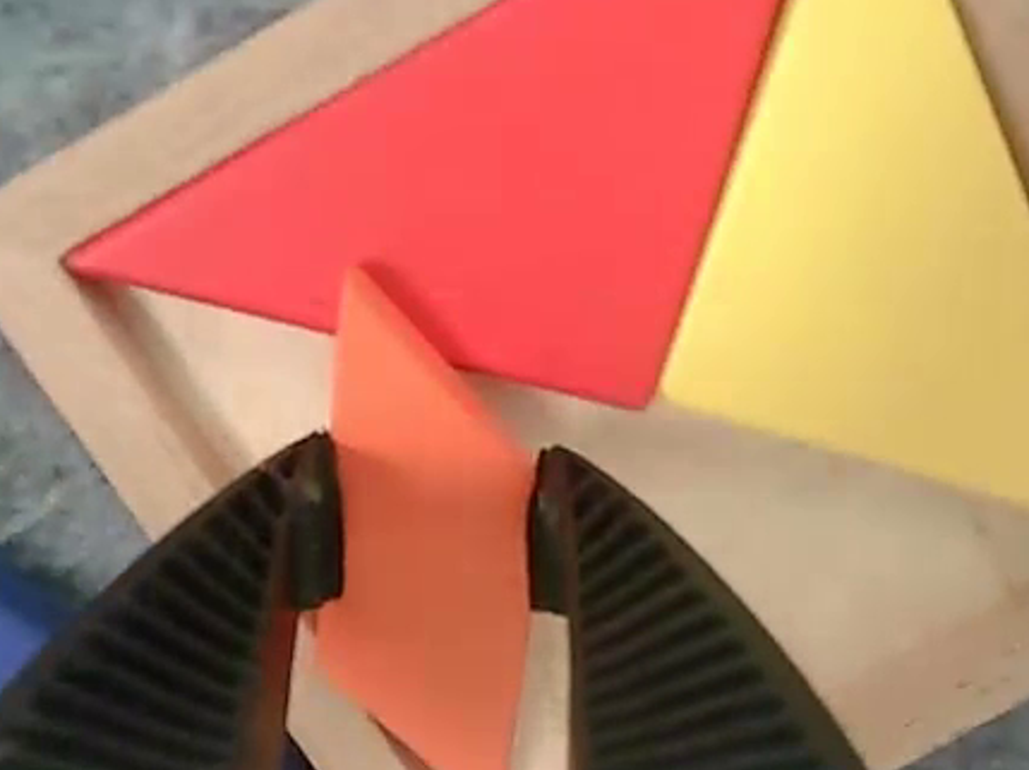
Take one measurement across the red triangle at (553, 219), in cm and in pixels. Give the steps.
Physical size ≈ 5.0 cm
Opposite edges: (445, 34), (652, 388)
Size in the image = √((652 − 445)² + (388 − 34)²) = 410 px
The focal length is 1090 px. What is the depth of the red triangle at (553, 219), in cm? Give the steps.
Distance = focal length × physical size / size in the image = 1090 × 5.0 / 410 = 13.3 cm
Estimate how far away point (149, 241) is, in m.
0.13
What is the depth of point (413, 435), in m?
0.13
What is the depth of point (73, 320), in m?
0.13
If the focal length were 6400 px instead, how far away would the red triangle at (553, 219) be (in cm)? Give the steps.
Distance = focal length × physical size / size in the image = 6400 × 5.0 / 410 = 78.0 cm
